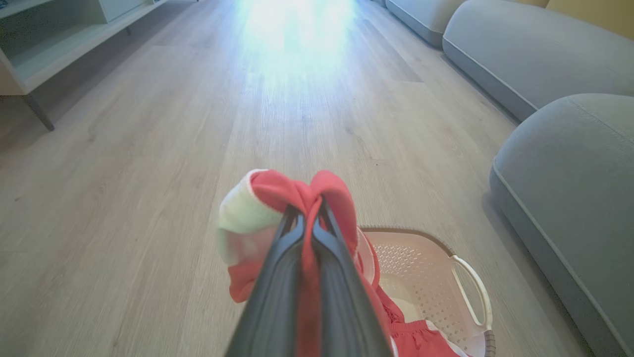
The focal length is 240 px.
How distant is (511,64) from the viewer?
106.2 cm

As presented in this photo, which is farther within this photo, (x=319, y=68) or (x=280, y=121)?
(x=319, y=68)

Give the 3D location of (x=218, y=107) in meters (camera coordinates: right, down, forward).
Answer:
(-0.389, -0.258, 0.976)

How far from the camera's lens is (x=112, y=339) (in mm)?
423

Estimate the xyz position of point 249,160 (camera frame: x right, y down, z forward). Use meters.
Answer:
(-0.209, -0.033, 0.773)

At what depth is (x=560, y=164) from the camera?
474 mm

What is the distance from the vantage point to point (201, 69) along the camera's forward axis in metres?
1.20

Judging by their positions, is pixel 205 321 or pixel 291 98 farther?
pixel 291 98

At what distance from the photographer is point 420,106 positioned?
1112 mm

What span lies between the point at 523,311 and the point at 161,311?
2.472 feet

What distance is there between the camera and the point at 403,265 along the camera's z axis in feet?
1.63

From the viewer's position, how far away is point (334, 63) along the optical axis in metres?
1.39

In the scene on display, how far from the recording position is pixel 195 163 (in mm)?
747

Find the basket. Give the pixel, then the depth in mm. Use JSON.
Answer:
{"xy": [426, 263], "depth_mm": 461}

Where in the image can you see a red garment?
(277,191)

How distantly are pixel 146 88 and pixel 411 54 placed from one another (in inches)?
61.39

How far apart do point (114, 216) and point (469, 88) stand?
1.64 meters

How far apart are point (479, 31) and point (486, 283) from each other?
1.32 metres

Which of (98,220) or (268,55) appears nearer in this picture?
(98,220)
